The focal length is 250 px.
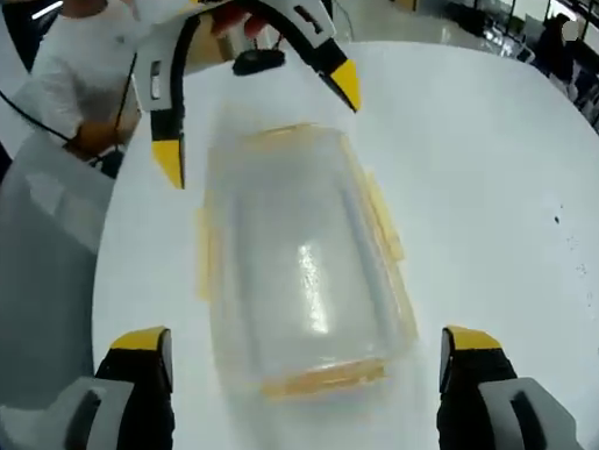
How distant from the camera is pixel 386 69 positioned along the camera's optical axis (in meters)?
0.36

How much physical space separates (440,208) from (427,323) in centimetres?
11.5

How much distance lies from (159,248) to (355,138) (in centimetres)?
25.3

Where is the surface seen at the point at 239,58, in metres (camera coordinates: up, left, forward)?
(0.300, 0.112, 0.364)

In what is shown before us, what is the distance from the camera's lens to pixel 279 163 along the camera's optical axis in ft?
0.88

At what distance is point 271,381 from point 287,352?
0.03 meters

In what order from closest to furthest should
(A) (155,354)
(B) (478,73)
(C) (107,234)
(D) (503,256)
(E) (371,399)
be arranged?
(A) (155,354)
(E) (371,399)
(D) (503,256)
(C) (107,234)
(B) (478,73)

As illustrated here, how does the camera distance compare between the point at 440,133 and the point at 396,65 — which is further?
the point at 396,65

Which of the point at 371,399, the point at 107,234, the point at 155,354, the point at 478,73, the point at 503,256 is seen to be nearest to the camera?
the point at 155,354

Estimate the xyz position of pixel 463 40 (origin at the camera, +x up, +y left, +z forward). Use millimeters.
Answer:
(2551, -2275, 2106)

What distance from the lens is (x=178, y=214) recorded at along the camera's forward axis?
24.9cm

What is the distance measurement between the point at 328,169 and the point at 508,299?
0.769 feet

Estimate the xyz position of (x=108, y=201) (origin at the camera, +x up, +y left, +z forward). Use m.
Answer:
(0.032, 0.285, 0.287)

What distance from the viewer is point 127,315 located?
7.82 inches

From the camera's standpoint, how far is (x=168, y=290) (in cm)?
20.9

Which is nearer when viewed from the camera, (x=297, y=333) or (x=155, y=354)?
(x=155, y=354)

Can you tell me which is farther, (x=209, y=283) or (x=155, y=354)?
(x=209, y=283)

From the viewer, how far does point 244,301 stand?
19.9 cm

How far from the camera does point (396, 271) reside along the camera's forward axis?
198 mm

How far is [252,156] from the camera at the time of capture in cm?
27.6

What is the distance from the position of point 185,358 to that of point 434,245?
24.7 centimetres

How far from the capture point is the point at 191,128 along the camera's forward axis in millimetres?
322

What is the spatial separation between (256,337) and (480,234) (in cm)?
23.4
